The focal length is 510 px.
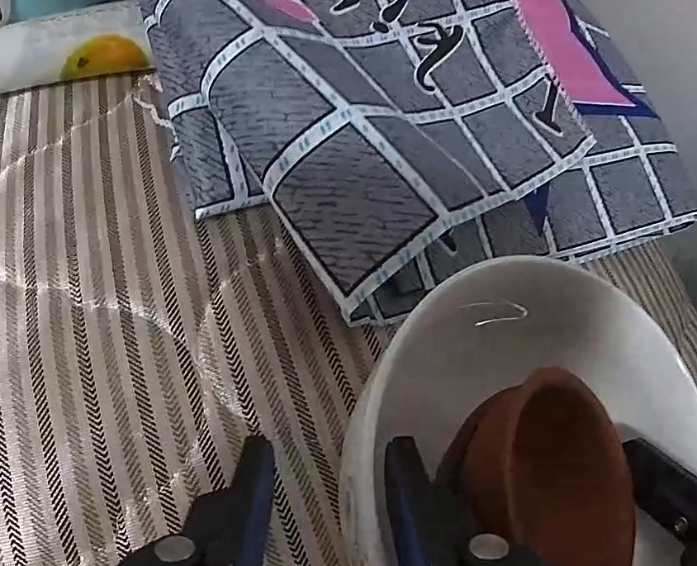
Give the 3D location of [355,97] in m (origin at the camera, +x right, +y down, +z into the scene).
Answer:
(0.003, -0.058, 0.150)

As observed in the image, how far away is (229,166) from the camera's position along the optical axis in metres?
0.172

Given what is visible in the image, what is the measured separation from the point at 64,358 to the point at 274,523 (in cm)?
8.2

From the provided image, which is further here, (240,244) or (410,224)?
(240,244)

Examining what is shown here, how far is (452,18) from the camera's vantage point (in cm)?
21.4

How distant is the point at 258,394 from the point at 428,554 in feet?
0.297

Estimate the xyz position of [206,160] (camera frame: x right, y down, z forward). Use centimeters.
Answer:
(-4.9, -4.3, 16.9)

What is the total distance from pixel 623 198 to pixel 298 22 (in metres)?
0.179

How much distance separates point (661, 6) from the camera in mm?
328

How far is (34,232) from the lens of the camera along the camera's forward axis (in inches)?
6.20

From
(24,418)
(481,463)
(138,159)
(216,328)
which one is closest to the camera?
(481,463)

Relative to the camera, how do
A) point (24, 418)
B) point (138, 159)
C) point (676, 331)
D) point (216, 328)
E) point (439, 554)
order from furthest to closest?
point (676, 331) → point (138, 159) → point (216, 328) → point (24, 418) → point (439, 554)

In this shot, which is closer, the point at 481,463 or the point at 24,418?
the point at 481,463

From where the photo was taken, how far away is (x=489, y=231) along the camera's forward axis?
0.209 metres

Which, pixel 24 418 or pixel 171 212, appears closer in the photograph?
pixel 24 418

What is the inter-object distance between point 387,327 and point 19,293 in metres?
0.130

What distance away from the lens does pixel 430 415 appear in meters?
0.140

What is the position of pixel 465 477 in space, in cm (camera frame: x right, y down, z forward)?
(2.7, 4.3, 10.7)

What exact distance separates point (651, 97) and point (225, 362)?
0.418 m

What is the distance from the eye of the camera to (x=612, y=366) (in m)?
0.147

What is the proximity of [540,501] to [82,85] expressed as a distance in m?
0.245

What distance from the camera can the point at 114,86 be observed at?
20.3 cm

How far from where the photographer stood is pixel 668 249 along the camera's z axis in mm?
388
